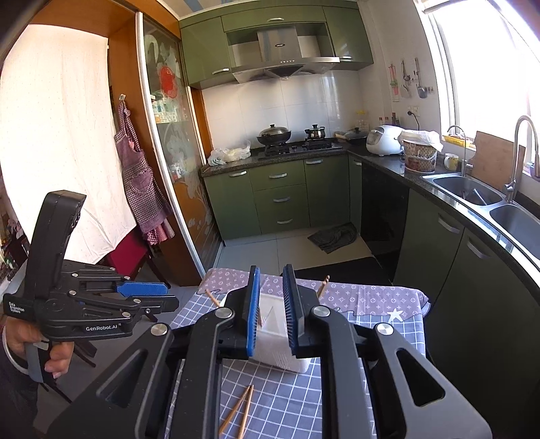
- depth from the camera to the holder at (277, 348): 27 cm
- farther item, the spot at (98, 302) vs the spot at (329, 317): the spot at (98, 302)
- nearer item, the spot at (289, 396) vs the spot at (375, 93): the spot at (289, 396)
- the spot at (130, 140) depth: 103 cm
